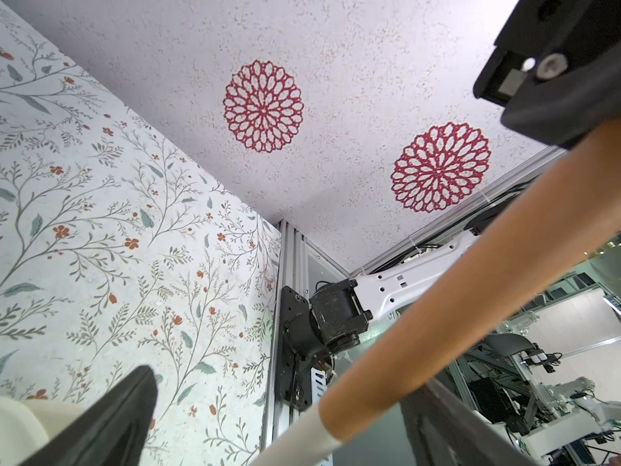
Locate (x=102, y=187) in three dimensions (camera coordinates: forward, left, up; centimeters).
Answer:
(33.5, 29.1, 5.9)

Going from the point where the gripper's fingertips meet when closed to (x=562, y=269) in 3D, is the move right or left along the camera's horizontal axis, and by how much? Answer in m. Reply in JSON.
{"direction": "right", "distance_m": 0.066}

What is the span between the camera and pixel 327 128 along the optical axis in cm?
56.5

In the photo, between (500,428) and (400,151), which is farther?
(500,428)

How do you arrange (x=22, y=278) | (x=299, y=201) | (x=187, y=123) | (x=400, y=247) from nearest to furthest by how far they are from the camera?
(x=22, y=278)
(x=187, y=123)
(x=299, y=201)
(x=400, y=247)

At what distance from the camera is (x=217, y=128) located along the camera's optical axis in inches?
21.81

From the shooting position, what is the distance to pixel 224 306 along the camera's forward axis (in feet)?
1.28

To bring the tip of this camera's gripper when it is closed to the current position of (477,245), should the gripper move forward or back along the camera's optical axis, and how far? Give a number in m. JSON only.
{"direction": "back", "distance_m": 0.023}

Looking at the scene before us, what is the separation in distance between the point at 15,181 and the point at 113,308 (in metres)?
0.17

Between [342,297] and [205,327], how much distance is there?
0.20 metres

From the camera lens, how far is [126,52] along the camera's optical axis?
0.46 m

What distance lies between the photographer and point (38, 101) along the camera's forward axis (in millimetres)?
328

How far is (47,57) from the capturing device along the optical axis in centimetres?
38.1

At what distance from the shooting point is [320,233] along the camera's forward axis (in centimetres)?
74.3

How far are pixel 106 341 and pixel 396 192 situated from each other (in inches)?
24.51

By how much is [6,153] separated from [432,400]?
0.45 m

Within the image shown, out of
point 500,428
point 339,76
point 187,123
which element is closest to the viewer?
point 339,76

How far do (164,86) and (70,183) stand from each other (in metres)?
0.30

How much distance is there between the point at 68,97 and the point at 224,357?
1.462 feet

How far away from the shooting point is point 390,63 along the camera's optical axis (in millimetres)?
496

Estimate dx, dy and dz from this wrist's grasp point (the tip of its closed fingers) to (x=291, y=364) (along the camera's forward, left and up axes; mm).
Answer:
(327, 24, -150)

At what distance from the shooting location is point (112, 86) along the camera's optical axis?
49.4 cm

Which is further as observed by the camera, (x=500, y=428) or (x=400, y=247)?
(x=500, y=428)

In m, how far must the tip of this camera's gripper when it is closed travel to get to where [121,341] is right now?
0.26

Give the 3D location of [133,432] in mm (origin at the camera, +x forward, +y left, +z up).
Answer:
(76, 55, -58)

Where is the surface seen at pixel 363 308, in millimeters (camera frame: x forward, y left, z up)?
(393, -75, -103)

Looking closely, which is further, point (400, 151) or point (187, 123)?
point (400, 151)
